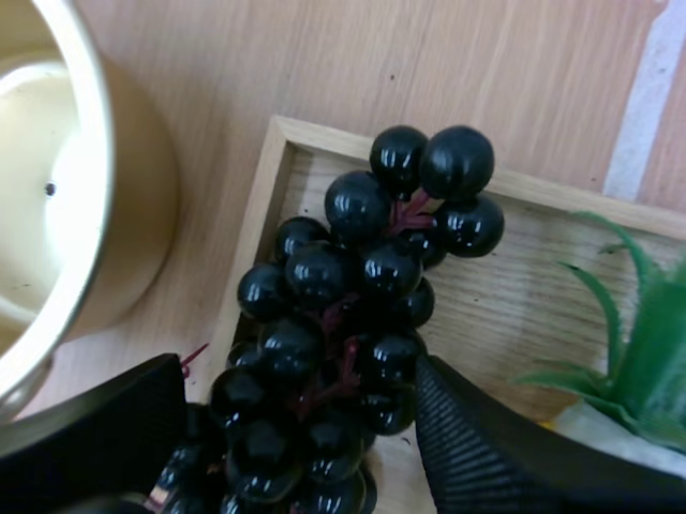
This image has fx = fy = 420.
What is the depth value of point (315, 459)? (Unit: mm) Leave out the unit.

118

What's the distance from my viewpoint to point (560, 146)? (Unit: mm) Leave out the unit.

156

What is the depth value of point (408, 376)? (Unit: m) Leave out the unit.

0.127

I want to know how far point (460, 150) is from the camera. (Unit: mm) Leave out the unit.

111

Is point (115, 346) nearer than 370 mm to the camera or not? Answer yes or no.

yes

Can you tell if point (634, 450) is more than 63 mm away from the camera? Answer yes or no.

yes

